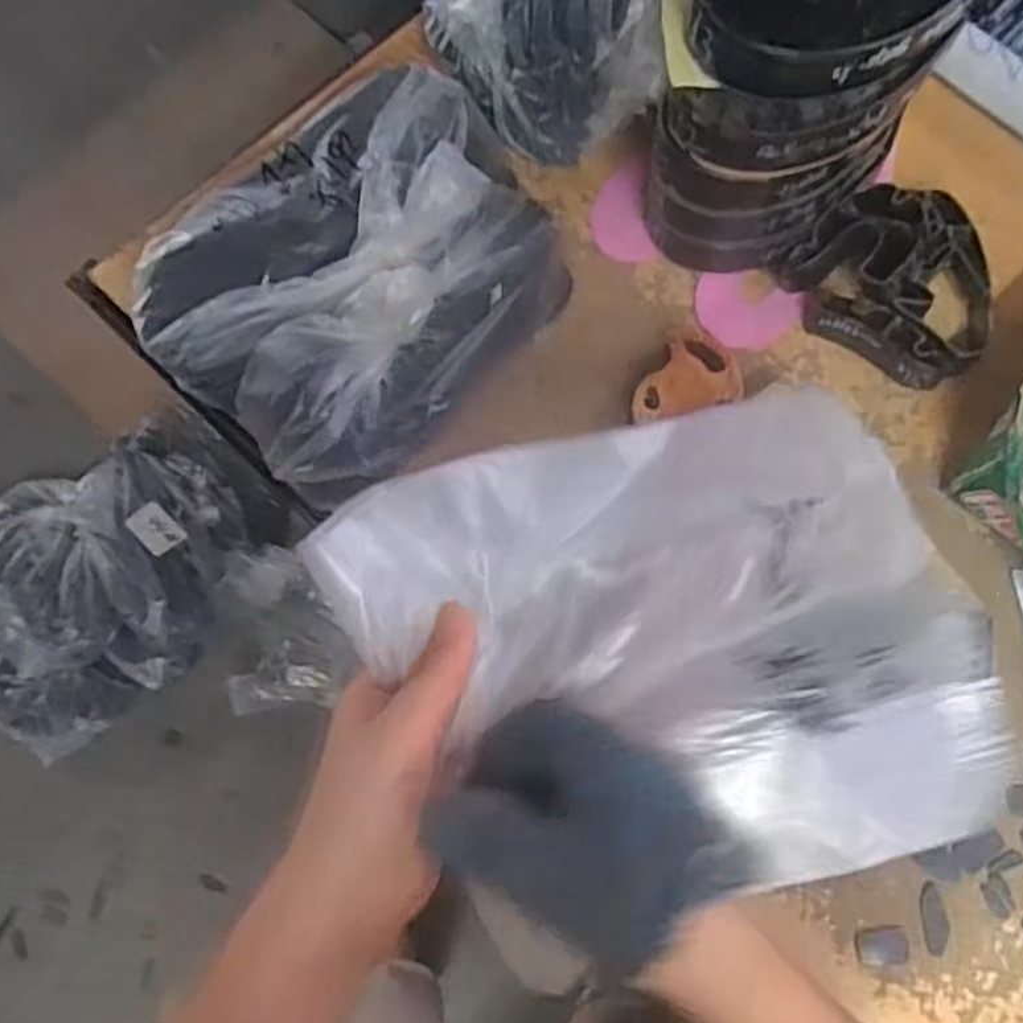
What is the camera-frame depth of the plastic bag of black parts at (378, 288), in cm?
60.8
